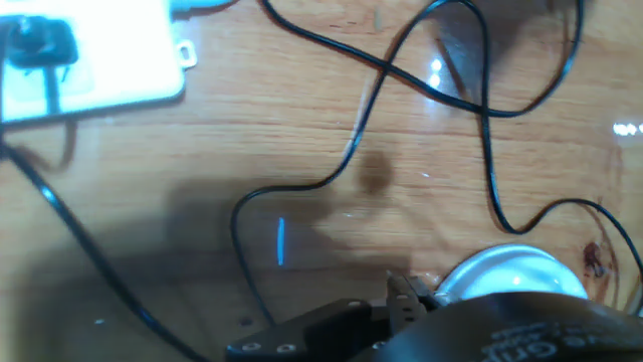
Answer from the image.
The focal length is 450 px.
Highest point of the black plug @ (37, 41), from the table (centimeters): 4.1
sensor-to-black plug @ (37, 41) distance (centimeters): 19.3
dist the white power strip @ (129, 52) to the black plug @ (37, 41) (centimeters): 3.6
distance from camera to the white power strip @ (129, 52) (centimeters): 21.2
